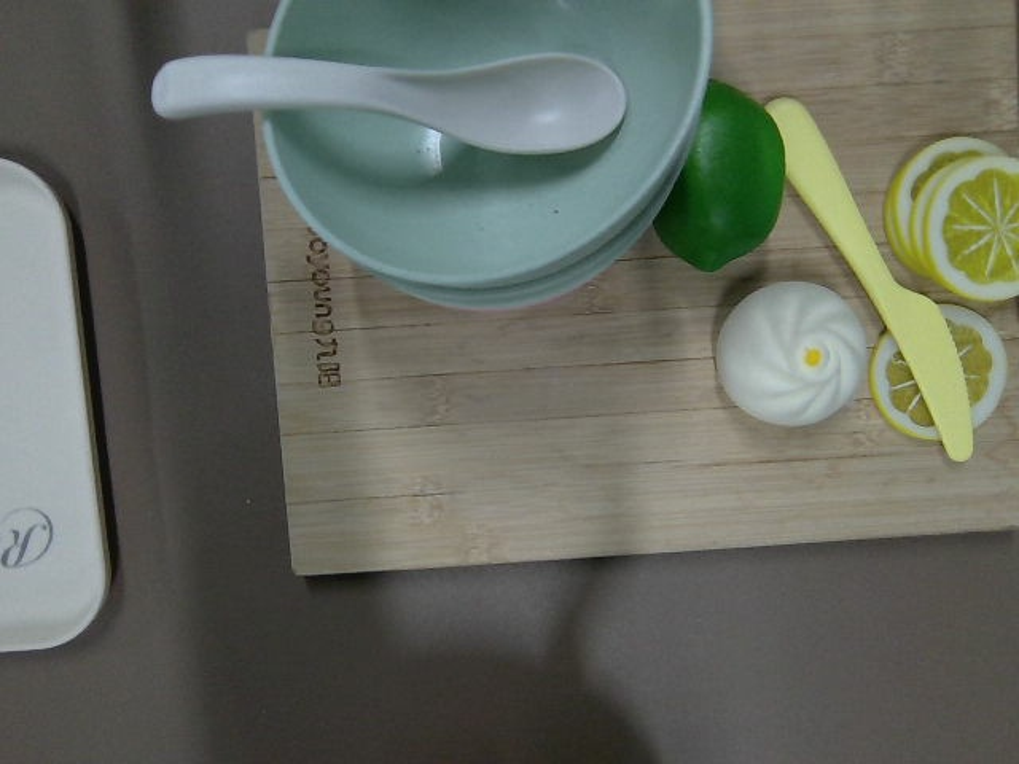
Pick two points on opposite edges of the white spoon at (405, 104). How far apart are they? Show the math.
Real size ≈ 14.7 cm
Endpoints: (153, 104), (626, 104)
Size in the image = 626 − 153 = 473 px
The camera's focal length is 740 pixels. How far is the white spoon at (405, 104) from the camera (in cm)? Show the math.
Distance = focal length × real size ÷ size in the image = 740 × 14.7 ÷ 473 = 23.0 cm
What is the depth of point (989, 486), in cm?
32.5
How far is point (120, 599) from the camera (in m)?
0.347
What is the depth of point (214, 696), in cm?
35.0
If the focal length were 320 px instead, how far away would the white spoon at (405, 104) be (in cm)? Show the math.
Distance = focal length × real size ÷ size in the image = 320 × 14.7 ÷ 473 = 9.9 cm
